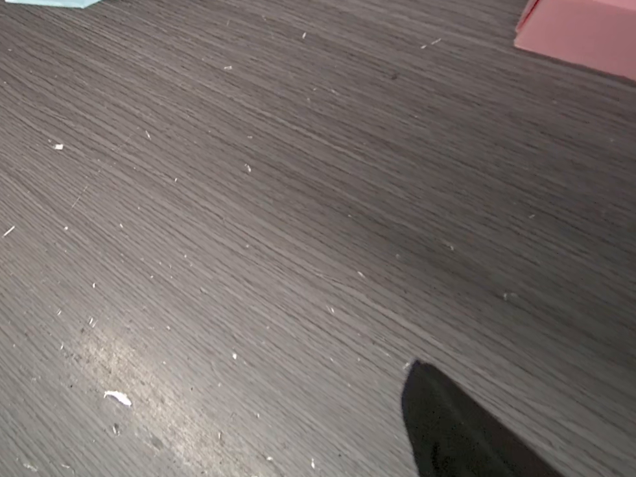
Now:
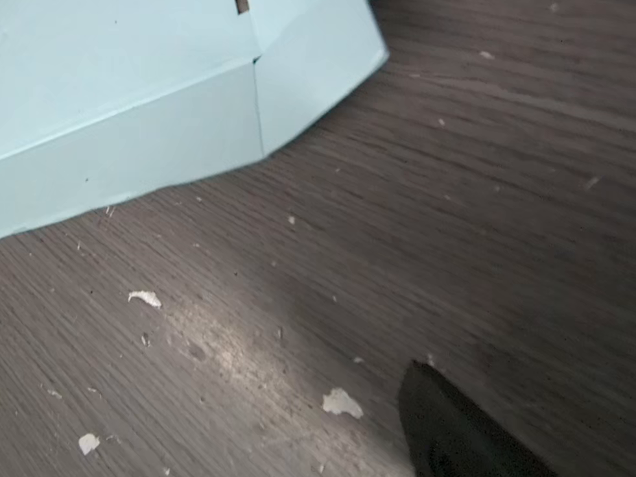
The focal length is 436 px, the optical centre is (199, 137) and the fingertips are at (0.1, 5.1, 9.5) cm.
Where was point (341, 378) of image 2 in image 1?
[259, 469]
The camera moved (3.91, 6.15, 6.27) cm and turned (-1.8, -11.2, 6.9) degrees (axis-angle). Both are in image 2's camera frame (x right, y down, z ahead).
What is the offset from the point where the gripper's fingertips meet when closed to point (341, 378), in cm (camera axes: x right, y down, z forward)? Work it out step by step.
In image 1: (259, 469)
Lens distortion: small, but non-square pixels can throw off triangulation
Depth by eye ≈ 12.6 cm
Right of the camera ≈ 4.1 cm
Down from the camera ≈ 6.5 cm
From the fingertips = (right, down, depth) - fingertips = (4.1, 6.5, 12.6) - (0.1, 5.1, 9.5) = (4.0, 1.4, 3.1) cm
Would closing now pinch that exact spot? no
